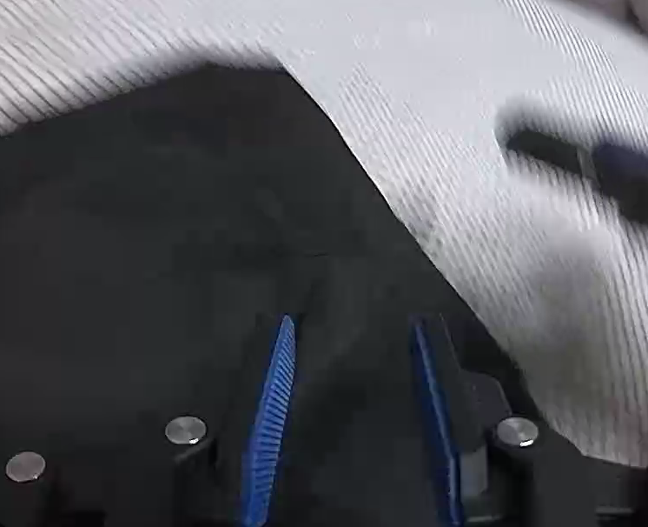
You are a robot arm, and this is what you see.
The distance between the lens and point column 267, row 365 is 4.1 inches.
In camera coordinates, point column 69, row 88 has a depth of 12.9 inches.
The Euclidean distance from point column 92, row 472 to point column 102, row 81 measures 13.0 inches.
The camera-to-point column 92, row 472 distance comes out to 3.0 inches.
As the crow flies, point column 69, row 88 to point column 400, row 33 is 12.6 inches.
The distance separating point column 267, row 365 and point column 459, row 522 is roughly 1.9 inches.
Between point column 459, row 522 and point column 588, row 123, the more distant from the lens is point column 588, row 123.
